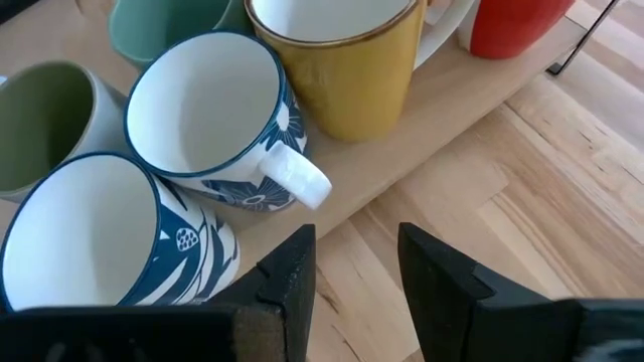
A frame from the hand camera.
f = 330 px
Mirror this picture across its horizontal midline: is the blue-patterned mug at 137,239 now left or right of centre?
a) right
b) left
b)
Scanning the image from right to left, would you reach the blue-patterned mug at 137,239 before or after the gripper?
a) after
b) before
a)
